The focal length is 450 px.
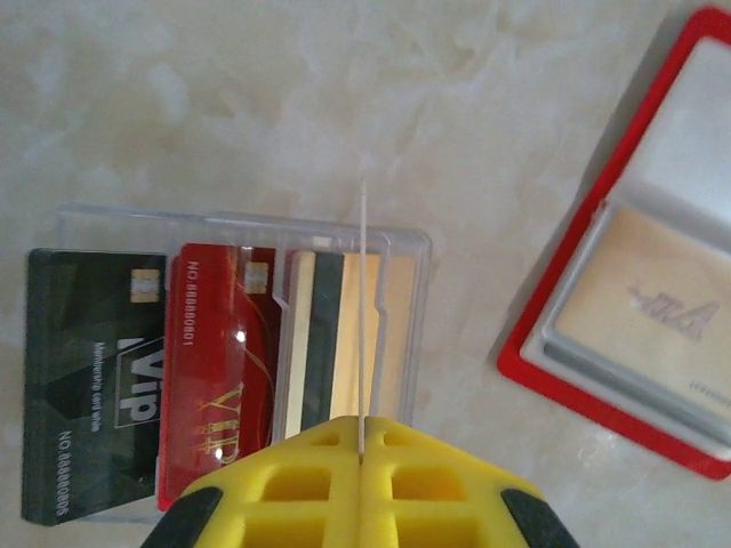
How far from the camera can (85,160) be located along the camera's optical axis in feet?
0.648

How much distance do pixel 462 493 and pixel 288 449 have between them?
2.9 centimetres

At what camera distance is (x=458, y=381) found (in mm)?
193

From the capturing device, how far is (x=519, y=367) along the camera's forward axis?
186mm

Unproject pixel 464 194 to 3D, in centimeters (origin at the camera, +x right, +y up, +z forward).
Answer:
(4.4, 3.4, 18.5)

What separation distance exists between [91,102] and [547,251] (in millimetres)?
206

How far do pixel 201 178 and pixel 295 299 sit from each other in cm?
8.4

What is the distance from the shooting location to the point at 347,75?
18.5 centimetres

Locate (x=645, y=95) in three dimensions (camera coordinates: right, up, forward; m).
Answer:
(0.112, 0.071, 0.173)

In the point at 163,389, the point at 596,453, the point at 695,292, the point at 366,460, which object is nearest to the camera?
the point at 366,460

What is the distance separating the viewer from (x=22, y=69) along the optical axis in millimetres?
196

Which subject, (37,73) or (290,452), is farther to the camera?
(37,73)

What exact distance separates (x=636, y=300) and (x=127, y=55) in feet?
0.762

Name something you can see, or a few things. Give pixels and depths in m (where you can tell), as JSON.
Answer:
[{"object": "red card", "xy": [223, 377], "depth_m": 0.152}, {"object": "dark card", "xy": [86, 377], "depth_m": 0.137}, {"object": "clear tray", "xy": [417, 246]}]

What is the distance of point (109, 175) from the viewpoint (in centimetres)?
19.7

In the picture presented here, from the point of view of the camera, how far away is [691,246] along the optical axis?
0.552ft

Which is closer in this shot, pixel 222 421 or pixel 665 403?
pixel 222 421

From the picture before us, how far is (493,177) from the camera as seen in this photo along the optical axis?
18.4 cm
